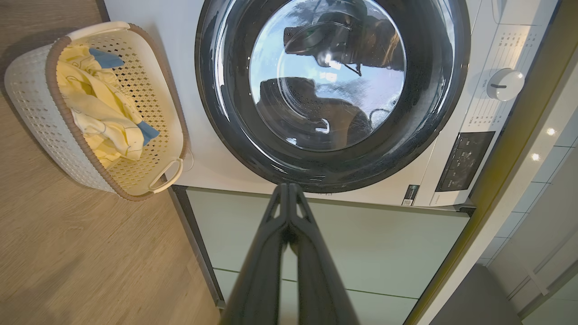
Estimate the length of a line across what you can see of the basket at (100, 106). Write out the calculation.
Actual span: about 27.7 cm
Endpoints: (68, 34), (142, 199)
Apparent span = sqrt((142 - 68)^2 + (199 - 34)^2) = 181 px
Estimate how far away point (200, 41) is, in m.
0.398
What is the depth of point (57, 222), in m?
0.394
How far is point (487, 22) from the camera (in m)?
0.332
